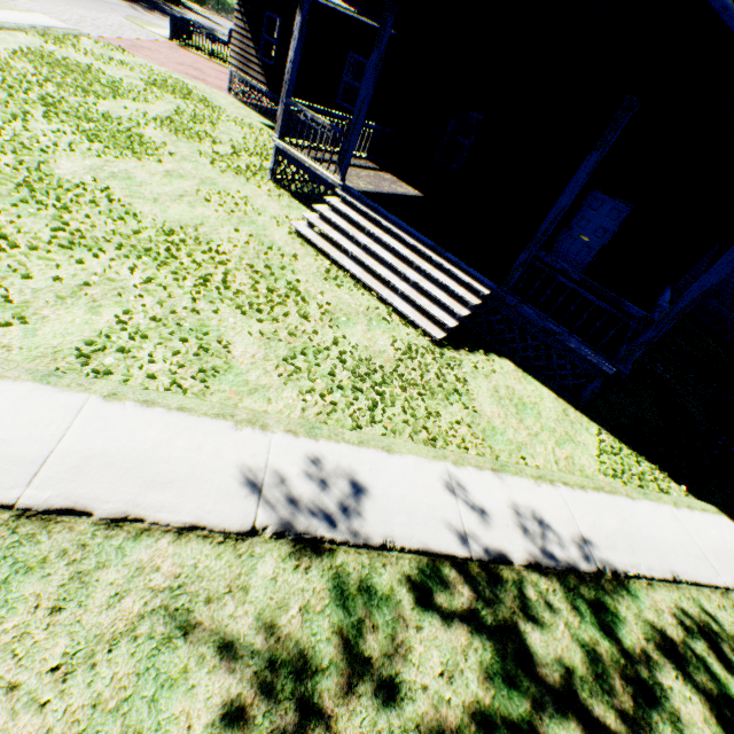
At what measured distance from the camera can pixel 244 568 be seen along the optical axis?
2.99 meters

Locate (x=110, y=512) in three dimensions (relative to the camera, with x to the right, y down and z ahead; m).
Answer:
(-2.05, 1.16, 2.94)

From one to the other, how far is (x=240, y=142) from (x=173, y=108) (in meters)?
2.65

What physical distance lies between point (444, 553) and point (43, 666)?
124 inches

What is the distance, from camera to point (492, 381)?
22.4 ft

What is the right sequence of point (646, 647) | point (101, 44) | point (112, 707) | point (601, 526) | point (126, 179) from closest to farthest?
point (112, 707), point (646, 647), point (601, 526), point (126, 179), point (101, 44)

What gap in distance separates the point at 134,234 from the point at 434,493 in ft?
20.3

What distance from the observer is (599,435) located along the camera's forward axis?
6.71m

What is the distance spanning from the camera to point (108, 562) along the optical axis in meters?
2.69

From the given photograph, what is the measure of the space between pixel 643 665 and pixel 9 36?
69.7 ft

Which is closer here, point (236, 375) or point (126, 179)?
point (236, 375)

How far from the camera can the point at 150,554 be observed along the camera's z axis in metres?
2.82

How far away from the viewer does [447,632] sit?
126 inches

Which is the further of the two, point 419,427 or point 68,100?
point 68,100

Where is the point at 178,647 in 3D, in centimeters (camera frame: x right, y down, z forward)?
(-128, 190, 249)

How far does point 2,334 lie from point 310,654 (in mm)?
4372

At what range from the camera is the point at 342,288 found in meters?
7.38

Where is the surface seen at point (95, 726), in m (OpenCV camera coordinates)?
(-1.56, 2.07, 2.12)

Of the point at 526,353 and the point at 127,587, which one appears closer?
the point at 127,587

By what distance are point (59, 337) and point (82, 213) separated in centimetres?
315

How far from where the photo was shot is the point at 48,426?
10.7 ft

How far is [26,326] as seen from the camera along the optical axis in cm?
405

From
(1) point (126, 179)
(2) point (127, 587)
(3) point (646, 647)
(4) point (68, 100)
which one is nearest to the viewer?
(2) point (127, 587)
